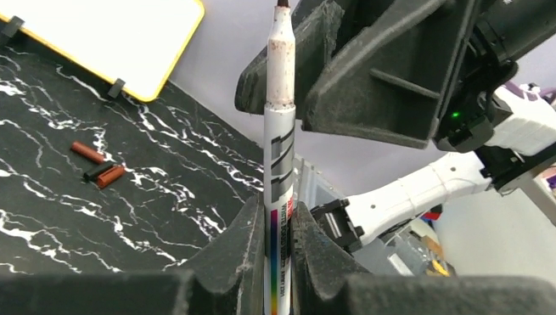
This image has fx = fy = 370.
Question: Between the spot at pixel (385, 85) and the held pen near (279, 141), which is nearer the lens?
Answer: held pen near (279, 141)

Question: What is the direct line distance between the pen caps near (88, 153) and the held pen near (279, 141), in metres?
Answer: 0.435

Question: Let me know the depth of the spot at pixel (158, 169). (in metres)
Answer: 0.546

Question: Quick one: the pen caps near (88, 153) or the spot at pixel (196, 173), which is farther out from the camera?
Answer: spot at pixel (196, 173)

Question: the depth at the spot at pixel (42, 9), in metres?
Answer: 0.516

Question: What's the distance to the spot at pixel (31, 1) from the camera position, in metres?
Answer: 0.511

